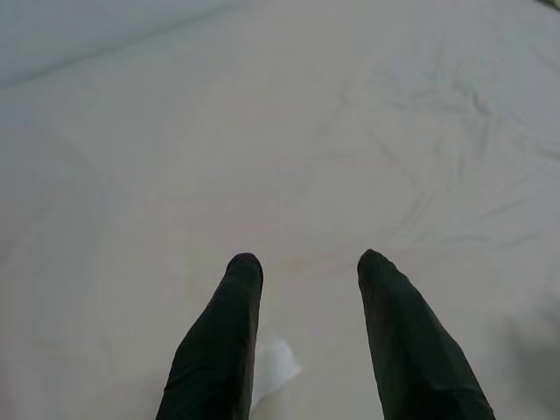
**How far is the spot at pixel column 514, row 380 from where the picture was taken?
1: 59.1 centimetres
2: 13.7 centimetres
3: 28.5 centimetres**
3: 28.5 centimetres

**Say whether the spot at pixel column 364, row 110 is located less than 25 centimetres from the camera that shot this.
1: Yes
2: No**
2: No

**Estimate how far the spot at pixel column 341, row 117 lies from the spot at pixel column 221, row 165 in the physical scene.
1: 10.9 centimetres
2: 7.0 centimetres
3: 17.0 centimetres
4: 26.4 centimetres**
3: 17.0 centimetres

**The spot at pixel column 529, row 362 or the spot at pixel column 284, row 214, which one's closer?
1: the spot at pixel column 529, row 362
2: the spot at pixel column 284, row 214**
1: the spot at pixel column 529, row 362

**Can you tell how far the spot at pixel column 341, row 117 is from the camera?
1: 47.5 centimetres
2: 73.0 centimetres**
1: 47.5 centimetres

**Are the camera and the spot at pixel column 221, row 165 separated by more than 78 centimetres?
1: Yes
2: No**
2: No

